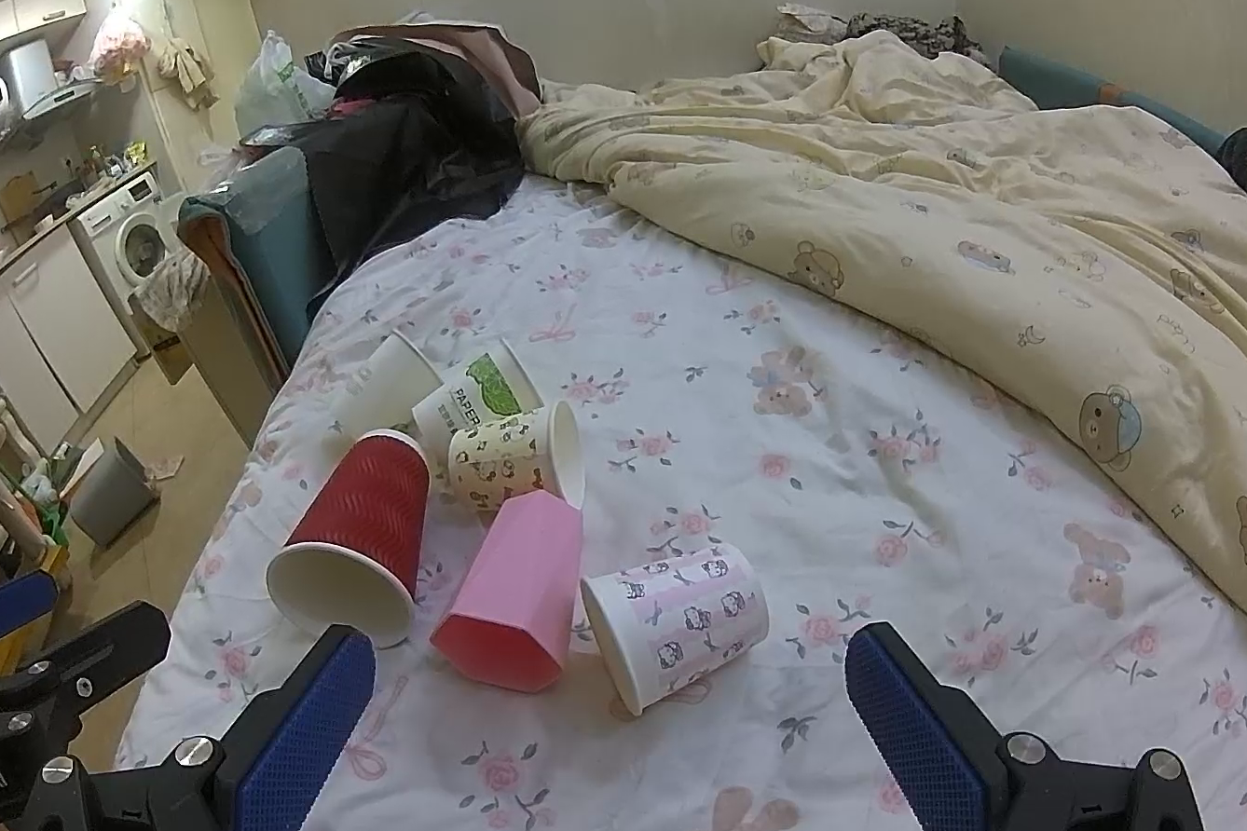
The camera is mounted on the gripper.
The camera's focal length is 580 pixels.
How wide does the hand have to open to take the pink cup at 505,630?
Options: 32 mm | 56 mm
56 mm
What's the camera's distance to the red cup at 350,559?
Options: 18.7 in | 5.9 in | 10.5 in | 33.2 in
10.5 in
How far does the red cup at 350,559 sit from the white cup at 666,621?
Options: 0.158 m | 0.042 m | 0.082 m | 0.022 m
0.158 m
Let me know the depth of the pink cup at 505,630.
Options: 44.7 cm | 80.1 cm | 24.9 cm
24.9 cm
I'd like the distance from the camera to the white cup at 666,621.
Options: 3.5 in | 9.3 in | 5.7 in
9.3 in
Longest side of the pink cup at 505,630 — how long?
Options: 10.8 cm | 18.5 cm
10.8 cm
